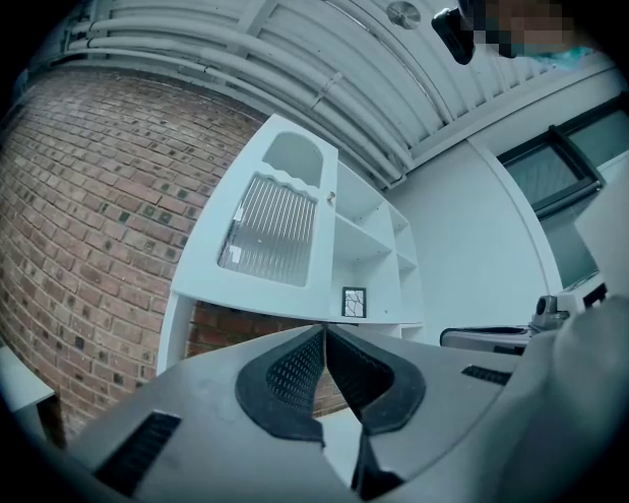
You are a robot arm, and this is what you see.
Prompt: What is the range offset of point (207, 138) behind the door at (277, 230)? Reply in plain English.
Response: It's 26.8 cm deeper.

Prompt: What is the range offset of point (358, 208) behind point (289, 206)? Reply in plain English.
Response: It's 50.8 cm deeper.

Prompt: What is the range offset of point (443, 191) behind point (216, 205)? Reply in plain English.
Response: It's 78.7 cm deeper.

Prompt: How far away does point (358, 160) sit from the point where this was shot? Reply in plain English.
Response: About 119.3 cm.

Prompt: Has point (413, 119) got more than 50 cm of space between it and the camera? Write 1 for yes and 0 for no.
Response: 1

